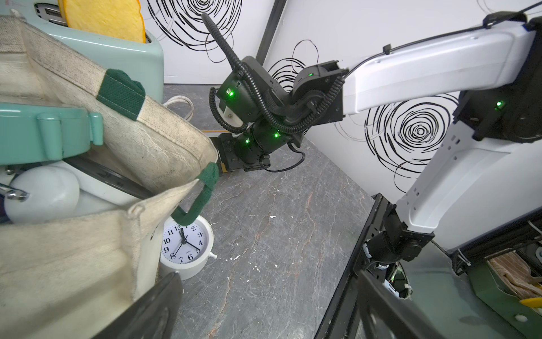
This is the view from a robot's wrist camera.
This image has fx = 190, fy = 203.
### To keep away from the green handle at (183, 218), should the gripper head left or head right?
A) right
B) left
A) right

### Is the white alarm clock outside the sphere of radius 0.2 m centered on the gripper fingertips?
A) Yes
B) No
A) Yes

